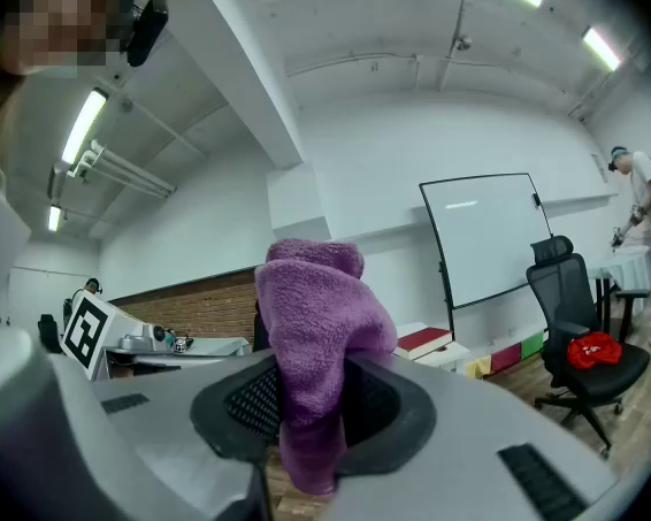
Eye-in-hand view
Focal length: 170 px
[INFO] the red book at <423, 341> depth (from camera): 67.9 centimeters.
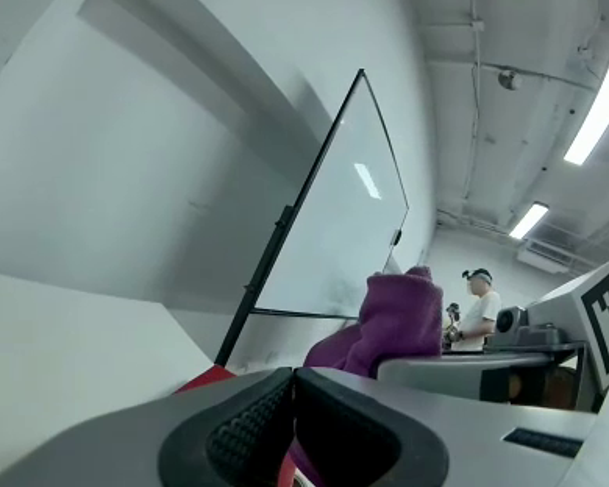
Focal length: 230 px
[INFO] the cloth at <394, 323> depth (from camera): 12.8 centimeters.
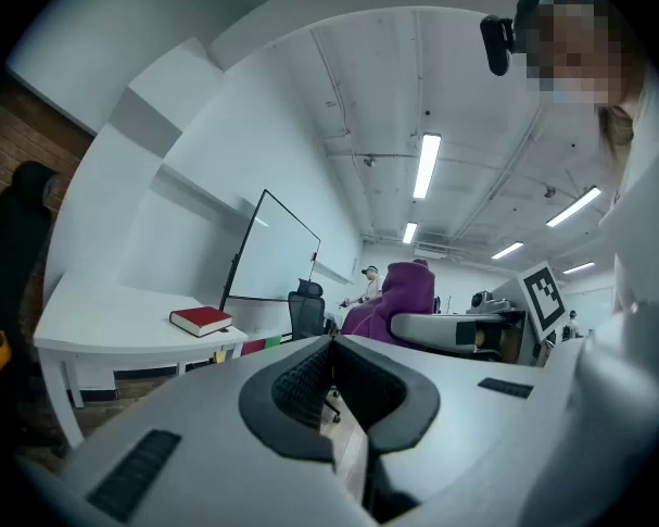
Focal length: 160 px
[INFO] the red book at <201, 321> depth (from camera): 56.2 centimeters.
